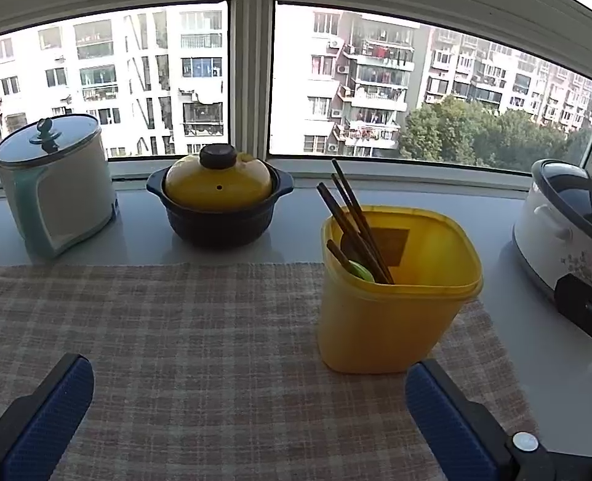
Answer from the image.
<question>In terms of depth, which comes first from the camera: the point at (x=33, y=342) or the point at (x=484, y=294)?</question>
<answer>The point at (x=33, y=342)</answer>
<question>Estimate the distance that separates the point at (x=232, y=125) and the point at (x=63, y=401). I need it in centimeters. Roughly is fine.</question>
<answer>Approx. 58 cm</answer>
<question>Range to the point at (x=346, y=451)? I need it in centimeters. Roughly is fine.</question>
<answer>Approx. 31 cm</answer>
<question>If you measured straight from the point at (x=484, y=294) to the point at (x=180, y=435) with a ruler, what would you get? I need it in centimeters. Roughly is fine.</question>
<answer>Approx. 43 cm</answer>
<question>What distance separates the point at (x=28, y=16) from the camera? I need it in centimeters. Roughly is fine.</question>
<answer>Approx. 41 cm</answer>
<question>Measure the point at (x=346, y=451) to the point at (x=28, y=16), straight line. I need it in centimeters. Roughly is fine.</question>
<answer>Approx. 73 cm</answer>
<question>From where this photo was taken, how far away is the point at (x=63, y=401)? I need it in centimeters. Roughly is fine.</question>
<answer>Approx. 8 cm</answer>
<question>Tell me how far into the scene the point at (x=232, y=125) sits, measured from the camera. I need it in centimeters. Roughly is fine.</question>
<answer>Approx. 61 cm</answer>
